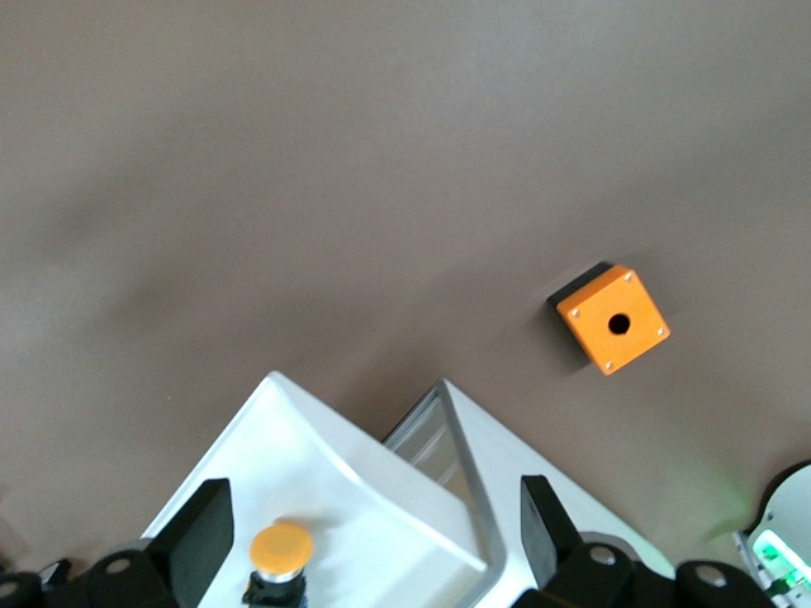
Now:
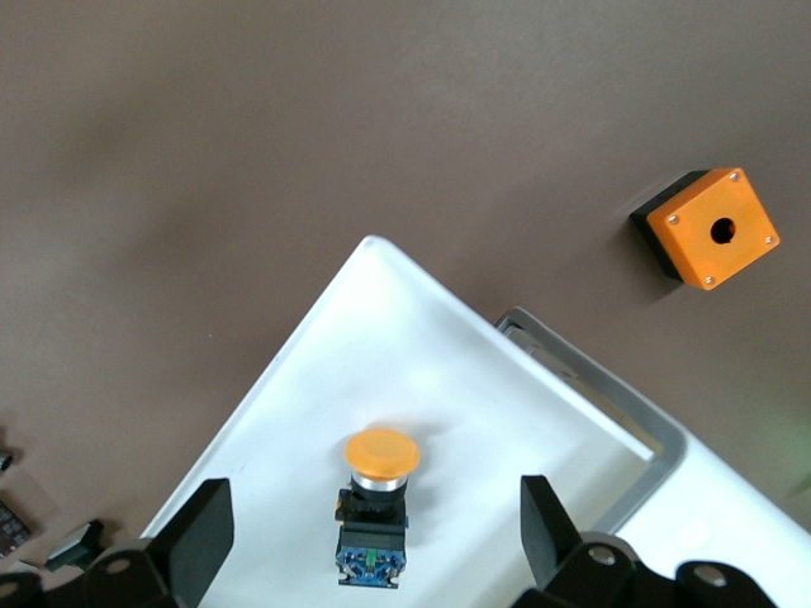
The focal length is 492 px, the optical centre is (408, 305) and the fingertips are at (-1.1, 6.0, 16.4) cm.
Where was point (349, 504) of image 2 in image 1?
[254, 590]
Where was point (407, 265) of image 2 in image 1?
[304, 397]
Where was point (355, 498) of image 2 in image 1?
[257, 586]
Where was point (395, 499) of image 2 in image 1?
[292, 587]
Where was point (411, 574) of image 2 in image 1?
out of view
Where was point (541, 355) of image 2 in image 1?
[447, 438]
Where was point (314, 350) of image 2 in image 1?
[228, 462]
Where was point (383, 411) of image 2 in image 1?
[288, 508]
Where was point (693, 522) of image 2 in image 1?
out of view
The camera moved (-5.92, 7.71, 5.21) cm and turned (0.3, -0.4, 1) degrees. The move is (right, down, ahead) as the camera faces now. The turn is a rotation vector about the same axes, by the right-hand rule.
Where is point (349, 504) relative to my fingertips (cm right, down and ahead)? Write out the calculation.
In image 1: (254, 590)
Lens distortion: small
Without the rotation = (254, 590) rotated by (-0.3, 0.4, -1) degrees = (262, 595)
Parallax in y = 595 - 504 = 91 px
Pixels from centre = 595 - 305 = 290 px
Depth = (focal length * move down - pixels from centre * move ahead) / parallax = (492 * 7.71 - 290 * 5.21) / 91 = (3793.32 - 1510.9) / 91 = 2282.42 / 91 = 25.1 cm
Right of the camera = (x - centre x) * depth / focal length = (349 - 408) * 25.1 / 492 = -3.0 cm
Down from the camera = (y - centre y) * depth / focal length = (504 - 305) * 25.1 / 492 = 10.2 cm
From the fingertips = (right, down, depth) - fingertips = (-3.0, 10.2, 25.1) - (-1.1, 6.0, 16.4) = (-1.9, 4.2, 8.7) cm
If I closed now, would that point be between the fingertips? no
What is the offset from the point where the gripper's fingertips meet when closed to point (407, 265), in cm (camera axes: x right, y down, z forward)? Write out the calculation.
In image 1: (304, 397)
Lens distortion: small
Without the rotation = (304, 397) rotated by (-0.3, 0.4, -1) degrees = (309, 401)
Parallax in y = 401 - 265 = 136 px
Pixels from centre = 401 - 305 = 96 px
Depth = (focal length * move down - pixels from centre * move ahead) / parallax = (492 * 7.71 - 96 * 5.21) / 136 = (3793.32 - 500.16) / 136 = 3293.16 / 136 = 24.2 cm
Right of the camera = (x - centre x) * depth / focal length = (407 - 408) * 24.2 / 492 = 0.0 cm
Down from the camera = (y - centre y) * depth / focal length = (265 - 305) * 24.2 / 492 = -2.0 cm
From the fingertips = (right, down, depth) - fingertips = (0.0, -2.0, 24.2) - (-1.1, 6.0, 16.4) = (1.1, -8.0, 7.8) cm
If I closed now, would that point be between the fingertips? no
